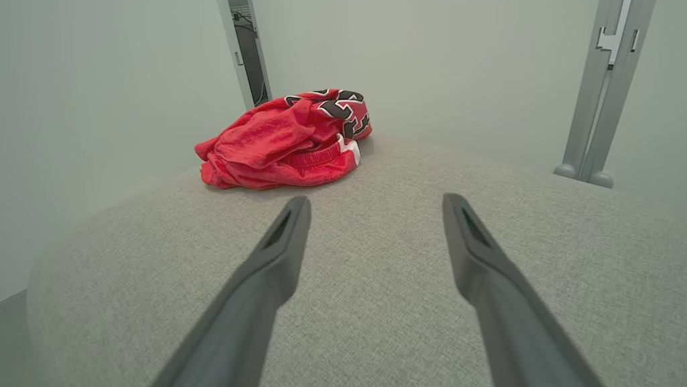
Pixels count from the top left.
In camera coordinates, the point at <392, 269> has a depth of 0.276 m.
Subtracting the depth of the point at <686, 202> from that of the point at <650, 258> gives -0.281 m.
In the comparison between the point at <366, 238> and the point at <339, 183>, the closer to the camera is the point at <366, 238>.
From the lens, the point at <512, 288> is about 0.071 m away.
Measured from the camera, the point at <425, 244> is 0.295 m away.
